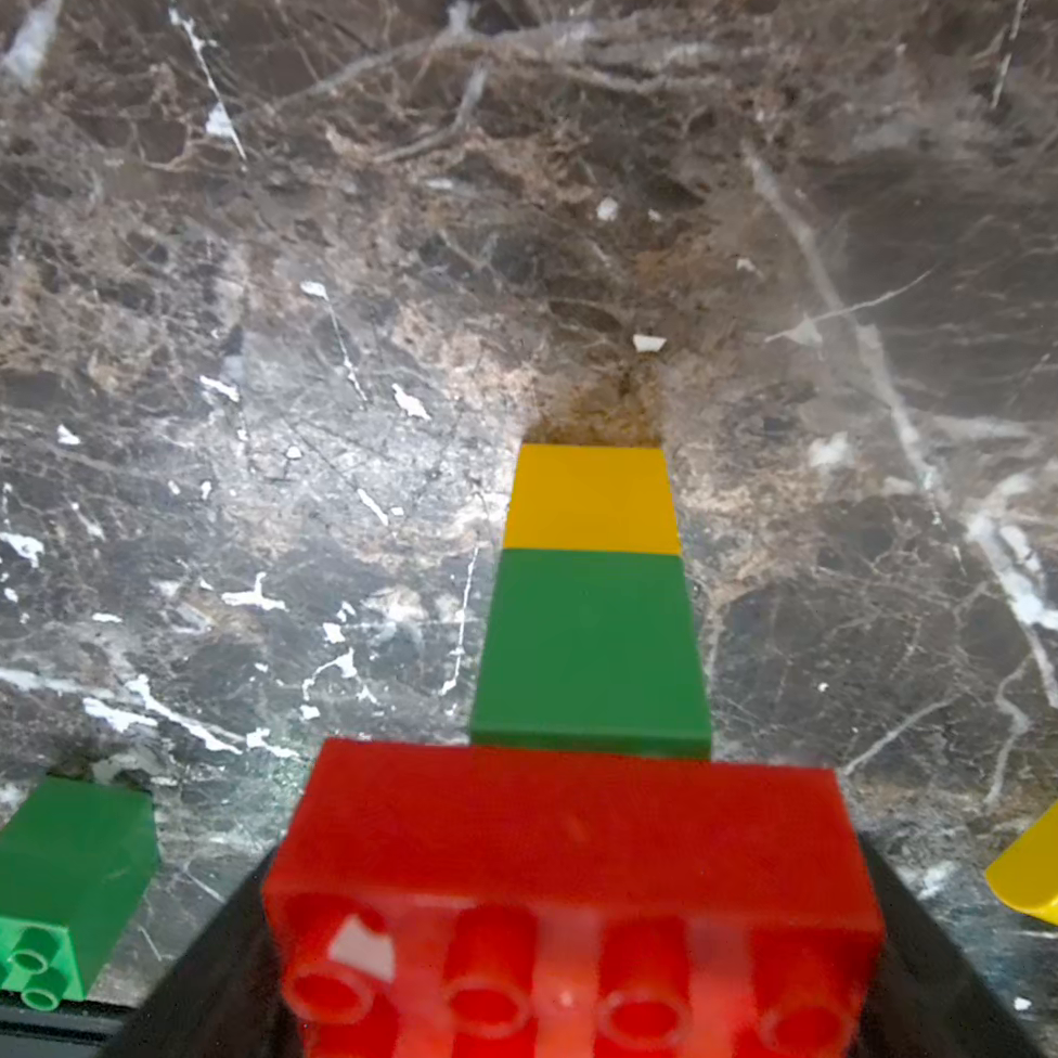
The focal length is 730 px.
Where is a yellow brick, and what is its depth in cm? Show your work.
Position in the image: (590, 501)
Edge pixels: (512, 496), (671, 502)
Apparent size = sqrt((671 - 512)^2 + (502 - 496)^2) = 159 px
Real size: about 3.1 cm
Depth = focal length * real size / apparent size = 730 * 3.1 / 159 = 14.2 cm
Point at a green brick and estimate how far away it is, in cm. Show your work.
Position in the image: (590, 663)
Edge pixels: (485, 645), (698, 657)
Apparent size = sqrt((698 - 485)^2 + (657 - 645)^2) = 213 px
Real size: about 3.1 cm
Depth = focal length * real size / apparent size = 730 * 3.1 / 213 = 10.6 cm
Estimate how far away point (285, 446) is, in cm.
16.4
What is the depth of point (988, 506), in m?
0.163
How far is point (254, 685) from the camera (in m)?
0.196
